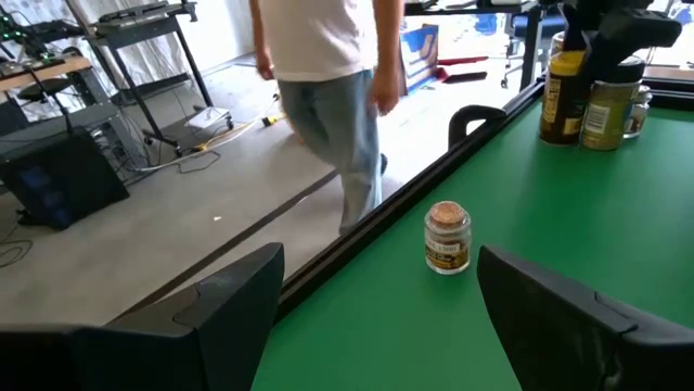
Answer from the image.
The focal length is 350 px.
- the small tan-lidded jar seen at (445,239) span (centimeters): 6.7
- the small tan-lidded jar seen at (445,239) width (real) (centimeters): 4.0
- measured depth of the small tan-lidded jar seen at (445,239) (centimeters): 30.2
